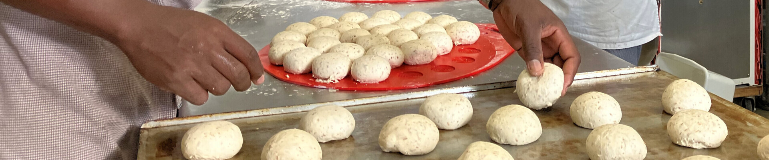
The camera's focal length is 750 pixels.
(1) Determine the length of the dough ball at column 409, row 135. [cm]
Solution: I'd guess 6.9 cm.
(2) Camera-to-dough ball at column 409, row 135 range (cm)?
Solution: Depth: 87.9 cm.
